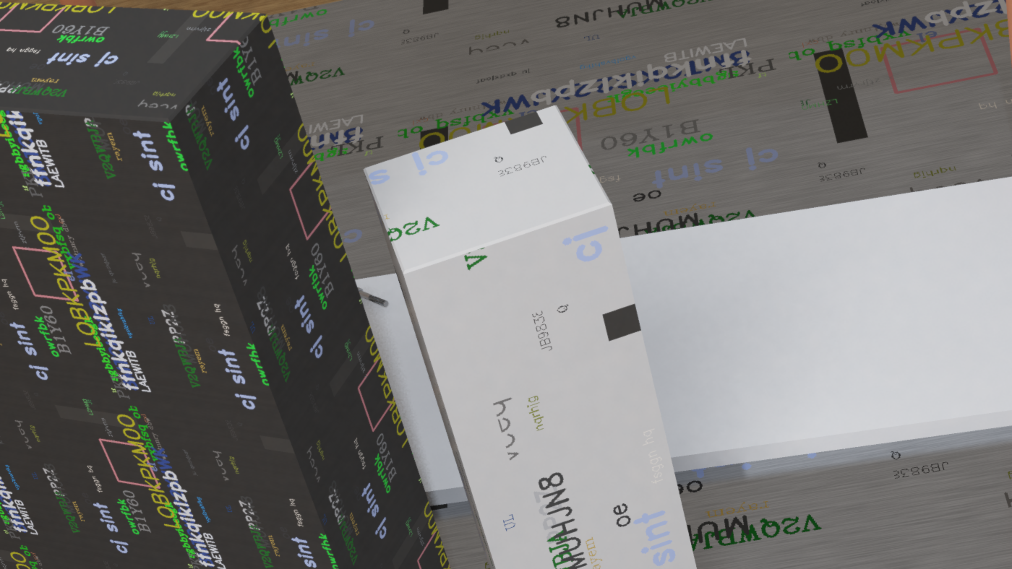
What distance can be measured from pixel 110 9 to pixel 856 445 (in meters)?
0.362

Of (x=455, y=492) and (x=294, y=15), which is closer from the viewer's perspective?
(x=455, y=492)

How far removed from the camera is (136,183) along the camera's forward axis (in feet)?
1.955

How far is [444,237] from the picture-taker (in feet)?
2.240

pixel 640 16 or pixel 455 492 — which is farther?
pixel 640 16

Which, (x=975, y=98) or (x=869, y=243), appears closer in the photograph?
(x=869, y=243)

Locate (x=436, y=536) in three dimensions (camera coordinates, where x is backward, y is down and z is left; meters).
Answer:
(-0.736, 0.088, 0.024)

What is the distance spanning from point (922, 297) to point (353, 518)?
31.5 cm

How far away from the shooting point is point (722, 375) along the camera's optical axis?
87.9 cm

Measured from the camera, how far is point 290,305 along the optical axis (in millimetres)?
637

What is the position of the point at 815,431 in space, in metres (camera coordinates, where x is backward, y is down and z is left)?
(-0.840, 0.059, -0.124)

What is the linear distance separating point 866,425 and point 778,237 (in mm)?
135

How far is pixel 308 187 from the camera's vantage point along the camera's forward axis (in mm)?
640

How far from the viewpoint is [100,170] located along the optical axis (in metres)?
0.599

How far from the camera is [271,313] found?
0.628 meters

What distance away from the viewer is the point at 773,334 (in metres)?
0.893

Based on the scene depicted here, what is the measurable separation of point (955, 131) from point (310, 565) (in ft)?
1.467
